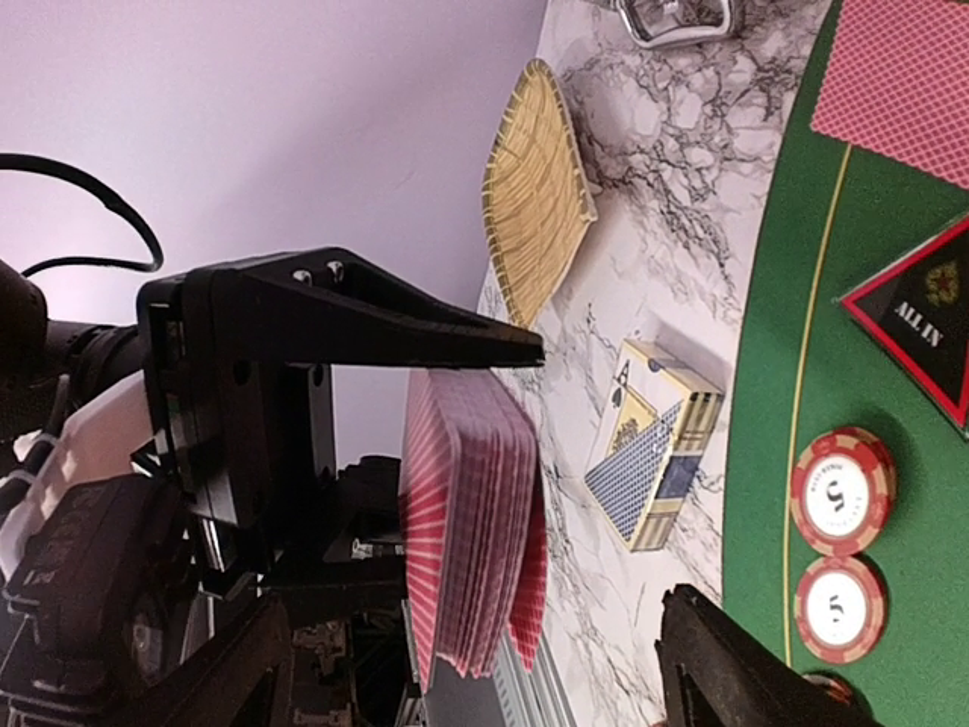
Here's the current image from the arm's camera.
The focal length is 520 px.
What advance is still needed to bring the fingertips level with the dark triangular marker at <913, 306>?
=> The dark triangular marker at <913, 306>: 4.8 cm.
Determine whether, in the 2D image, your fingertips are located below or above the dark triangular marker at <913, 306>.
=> The fingertips appear below the dark triangular marker at <913, 306> in the 2D image.
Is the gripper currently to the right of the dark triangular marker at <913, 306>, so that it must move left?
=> No
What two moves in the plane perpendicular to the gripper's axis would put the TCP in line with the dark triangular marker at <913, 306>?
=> You'd move 13.0 cm to the right and 5.1 cm up.
